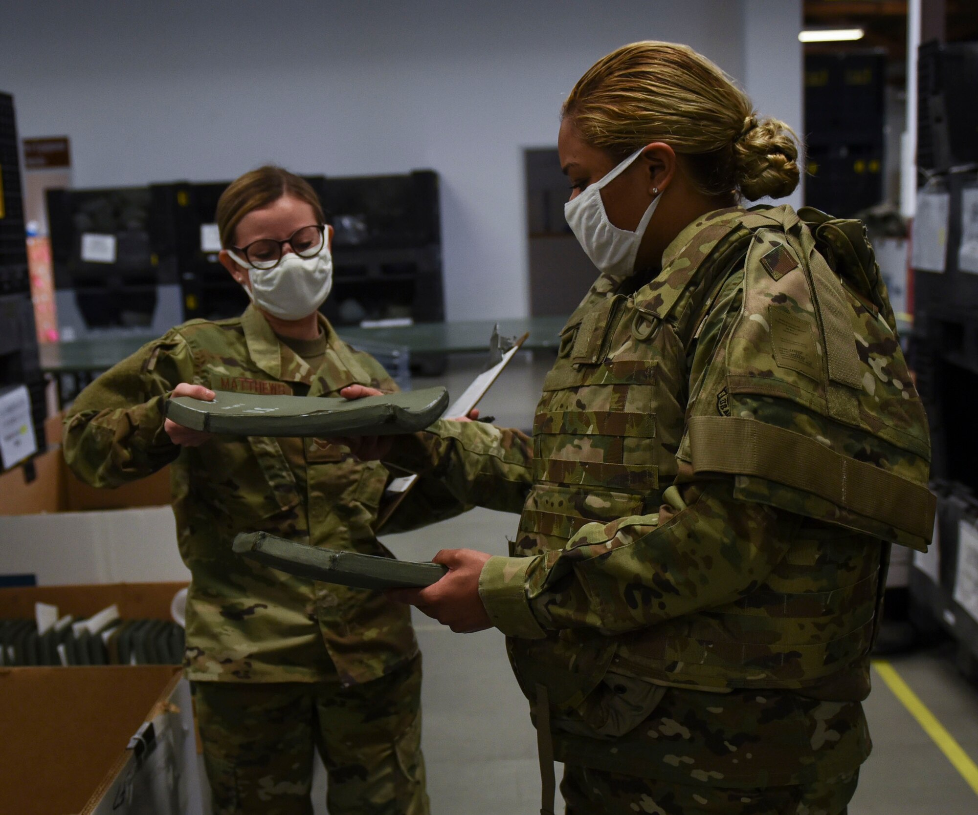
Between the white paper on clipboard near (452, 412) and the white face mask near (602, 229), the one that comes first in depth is the white face mask.
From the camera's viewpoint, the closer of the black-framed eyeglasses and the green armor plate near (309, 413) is the green armor plate.
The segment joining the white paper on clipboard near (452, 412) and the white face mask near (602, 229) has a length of 1.4 feet.
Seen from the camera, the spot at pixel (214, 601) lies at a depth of 6.3 feet.
